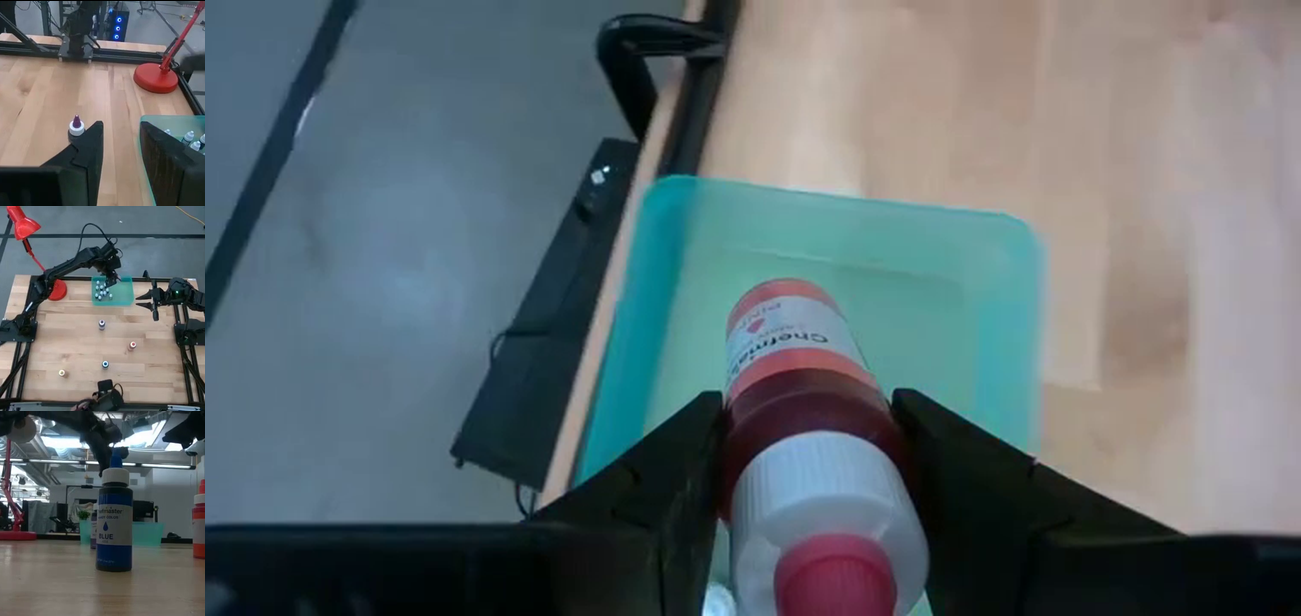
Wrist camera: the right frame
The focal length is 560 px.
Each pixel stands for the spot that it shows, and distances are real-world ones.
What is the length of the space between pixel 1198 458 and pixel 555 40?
1543 millimetres

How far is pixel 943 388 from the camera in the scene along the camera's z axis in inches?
11.47

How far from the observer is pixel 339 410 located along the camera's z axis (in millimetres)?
1171

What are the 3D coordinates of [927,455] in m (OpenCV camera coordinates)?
(0.026, 0.022, 0.084)

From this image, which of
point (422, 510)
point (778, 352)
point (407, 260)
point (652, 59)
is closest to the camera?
point (778, 352)

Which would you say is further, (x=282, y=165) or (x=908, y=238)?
(x=282, y=165)

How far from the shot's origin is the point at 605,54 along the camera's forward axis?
34.6cm

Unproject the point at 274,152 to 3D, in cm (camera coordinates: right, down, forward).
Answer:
(-118.9, -39.4, 134.8)

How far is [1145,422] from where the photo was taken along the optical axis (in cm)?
28.2

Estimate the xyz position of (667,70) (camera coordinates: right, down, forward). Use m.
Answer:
(-0.056, -0.149, 0.340)

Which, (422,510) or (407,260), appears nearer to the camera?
(422,510)

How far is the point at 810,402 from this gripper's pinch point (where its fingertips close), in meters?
0.023

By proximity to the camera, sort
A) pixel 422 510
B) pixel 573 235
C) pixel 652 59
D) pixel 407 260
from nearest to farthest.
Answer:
pixel 652 59, pixel 573 235, pixel 422 510, pixel 407 260

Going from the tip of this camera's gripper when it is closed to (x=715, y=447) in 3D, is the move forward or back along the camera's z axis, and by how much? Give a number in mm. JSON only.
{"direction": "back", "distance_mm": 25}

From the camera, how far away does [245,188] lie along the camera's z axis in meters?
1.326

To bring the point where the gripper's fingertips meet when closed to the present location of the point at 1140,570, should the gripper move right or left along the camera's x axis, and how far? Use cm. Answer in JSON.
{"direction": "right", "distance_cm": 2.1}

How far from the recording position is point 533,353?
2.195ft

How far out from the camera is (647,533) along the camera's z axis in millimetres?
55

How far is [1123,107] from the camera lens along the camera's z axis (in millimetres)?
328

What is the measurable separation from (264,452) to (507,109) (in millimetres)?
923

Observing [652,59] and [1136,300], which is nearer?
[1136,300]

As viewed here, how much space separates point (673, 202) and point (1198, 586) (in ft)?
0.906

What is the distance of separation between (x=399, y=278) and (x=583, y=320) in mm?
833

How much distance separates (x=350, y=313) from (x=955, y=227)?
4.564 feet

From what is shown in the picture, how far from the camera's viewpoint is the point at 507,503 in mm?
1105

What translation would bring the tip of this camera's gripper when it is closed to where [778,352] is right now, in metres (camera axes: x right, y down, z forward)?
(-0.006, -0.012, -0.005)

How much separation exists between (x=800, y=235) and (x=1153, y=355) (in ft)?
0.648
